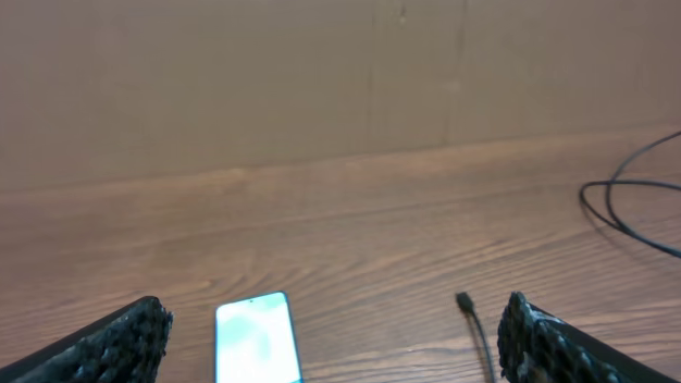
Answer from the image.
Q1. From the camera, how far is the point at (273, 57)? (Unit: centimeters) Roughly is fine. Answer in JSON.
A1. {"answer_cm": 53}

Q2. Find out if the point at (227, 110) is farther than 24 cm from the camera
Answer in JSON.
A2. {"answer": true}

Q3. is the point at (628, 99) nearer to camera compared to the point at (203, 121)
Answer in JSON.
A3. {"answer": false}

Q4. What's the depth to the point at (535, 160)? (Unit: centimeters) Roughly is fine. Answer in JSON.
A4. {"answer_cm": 61}

